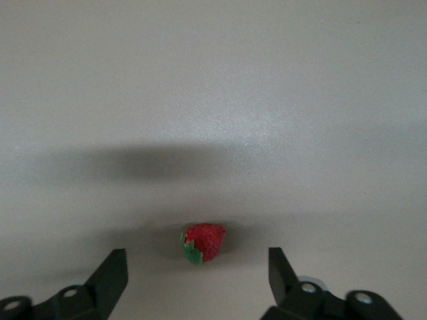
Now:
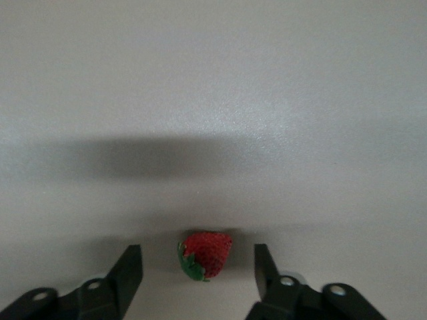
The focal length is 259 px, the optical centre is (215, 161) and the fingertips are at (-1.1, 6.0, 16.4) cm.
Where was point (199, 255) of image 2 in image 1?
[198, 242]
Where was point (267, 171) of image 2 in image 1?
[254, 171]
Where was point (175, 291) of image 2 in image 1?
[176, 272]
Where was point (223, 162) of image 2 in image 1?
[216, 165]
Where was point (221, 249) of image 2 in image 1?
[216, 237]
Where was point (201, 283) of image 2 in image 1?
[199, 265]
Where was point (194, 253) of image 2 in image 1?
[193, 240]
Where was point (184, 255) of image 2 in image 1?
[185, 242]
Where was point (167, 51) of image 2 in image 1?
[168, 74]
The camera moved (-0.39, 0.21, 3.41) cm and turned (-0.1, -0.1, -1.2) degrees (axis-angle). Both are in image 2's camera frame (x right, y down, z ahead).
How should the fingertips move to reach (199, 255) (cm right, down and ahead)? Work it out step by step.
Same point in image 1: (198, 242)
Lens distortion: small
Without the rotation = (198, 242) rotated by (0.1, 0.1, 1.2) degrees = (197, 241)
Disparity in y = 241 - 255 = -14 px
Pixels from centre = 241 - 161 = 80 px
Depth = (focal length × move down - pixels from centre × move ahead) / disparity = (259 × 0.21 - 80 × 3.41) / (-14) = (54.39 - 272.8) / (-14) = -218.41 / (-14) = 15.6 cm
Right of the camera = (x - centre x) × depth / focal length = (199 - 215) × 15.6 / 259 = -1.0 cm
Down from the camera = (y - centre y) × depth / focal length = (255 - 161) × 15.6 / 259 = 5.7 cm
From the fingertips = (right, down, depth) - fingertips = (-1.0, 5.7, 15.6) - (-1.1, 6.0, 16.4) = (0.1, -0.3, -0.8) cm
If I closed now, would that point be between the fingertips? yes
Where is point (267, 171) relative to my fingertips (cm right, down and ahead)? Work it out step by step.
Same point in image 1: (254, 171)
Lens distortion: small
Without the rotation = (254, 171) rotated by (0.1, 0.1, 1.2) degrees = (254, 171)
Disparity in x = 254 - 267 = -13 px
Pixels from centre = 254 - 215 = 39 px
Depth = (focal length × move right - pixels from centre × move ahead) / disparity = (259 × (-0.39) - 39 × 3.41) / (-13) = (-101.01 - 132.99) / (-13) = -234 / (-13) = 18.0 cm
Right of the camera = (x - centre x) × depth / focal length = (267 - 215) × 18.0 / 259 = 3.6 cm
Down from the camera = (y - centre y) × depth / focal length = (171 - 161) × 18.0 / 259 = 0.7 cm
From the fingertips = (right, down, depth) - fingertips = (3.6, 0.7, 18.0) - (-1.1, 6.0, 16.4) = (4.7, -5.3, 1.6) cm
If I closed now, would that point be between the fingertips? no
